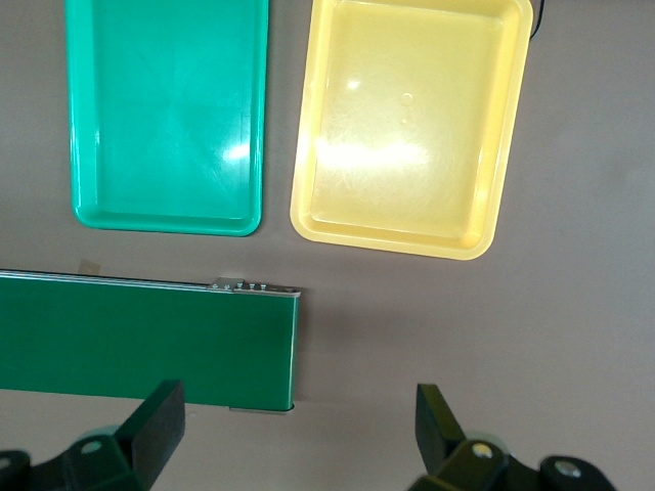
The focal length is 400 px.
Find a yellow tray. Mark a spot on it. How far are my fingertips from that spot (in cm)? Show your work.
Where the fingertips would meet: pixel (304, 391), depth ≈ 16.4 cm
Yellow tray: pixel (412, 81), depth ≈ 51.0 cm
Forward = object depth − fingertip depth = 51.0 − 16.4 = 34.6 cm
Right of the fingertips ≈ 11.8 cm
Down from the fingertips ≈ -27.5 cm
Total distance = √(forward² + right² + down²) = √(34.6² + 11.8² + (-27.5)²) = 45.7 cm
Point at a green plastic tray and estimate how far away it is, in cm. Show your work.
Location: (167, 74)
Edges: (71, 118), (263, 118)
Size in pixels = 263 − 71 = 192 px
True size ≈ 25.1 cm
Depth = focal length × true size ÷ size in pixels = 400 × 25.1 ÷ 192 = 52.3 cm
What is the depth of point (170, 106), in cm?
52.4
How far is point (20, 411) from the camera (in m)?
0.591
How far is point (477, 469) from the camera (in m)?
0.097
